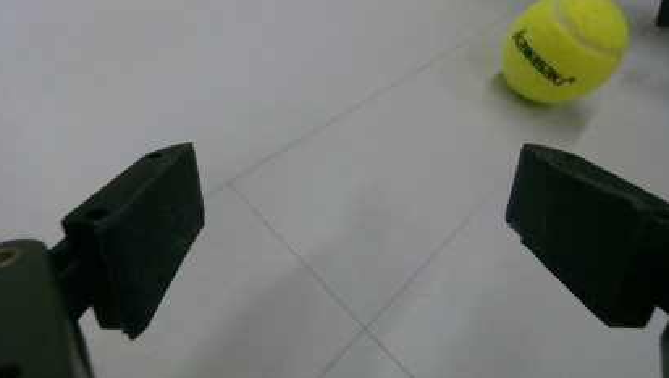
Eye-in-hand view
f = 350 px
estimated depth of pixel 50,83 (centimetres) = 19.4
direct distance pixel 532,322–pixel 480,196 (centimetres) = 6.5
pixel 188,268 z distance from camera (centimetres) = 14.3
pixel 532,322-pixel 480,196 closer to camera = pixel 532,322
